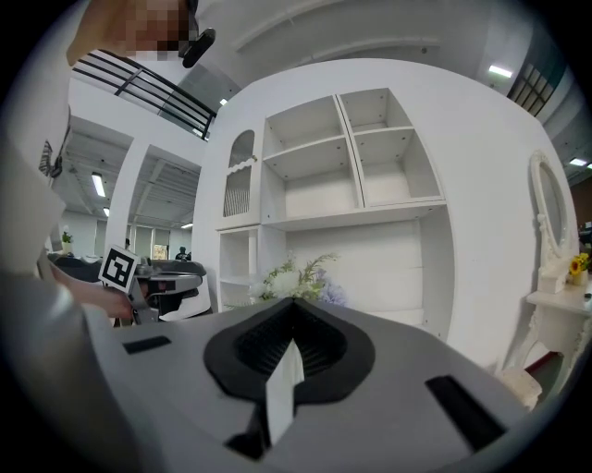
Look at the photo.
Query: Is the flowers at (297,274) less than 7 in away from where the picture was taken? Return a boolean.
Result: False
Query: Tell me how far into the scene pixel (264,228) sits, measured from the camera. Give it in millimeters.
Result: Around 585 mm.
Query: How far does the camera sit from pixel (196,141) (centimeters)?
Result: Estimated at 157.5 cm.
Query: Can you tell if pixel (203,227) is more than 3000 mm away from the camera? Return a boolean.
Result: False
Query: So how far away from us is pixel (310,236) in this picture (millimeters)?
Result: Pixel (310,236) sits about 763 mm away.
